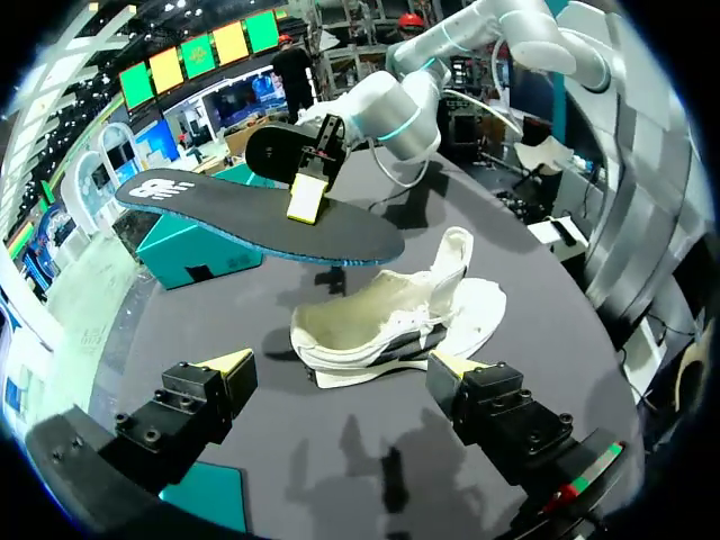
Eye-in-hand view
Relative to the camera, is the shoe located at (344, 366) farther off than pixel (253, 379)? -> Yes.
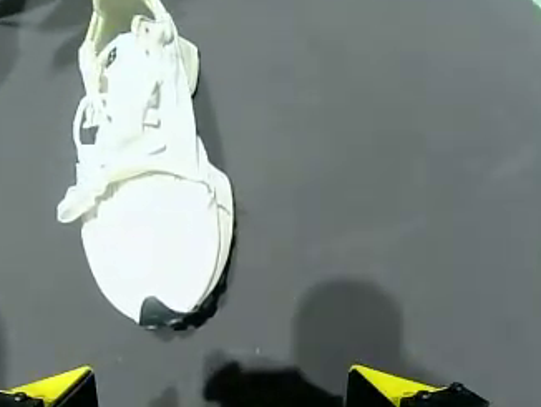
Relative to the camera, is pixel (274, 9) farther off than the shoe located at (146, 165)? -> Yes.
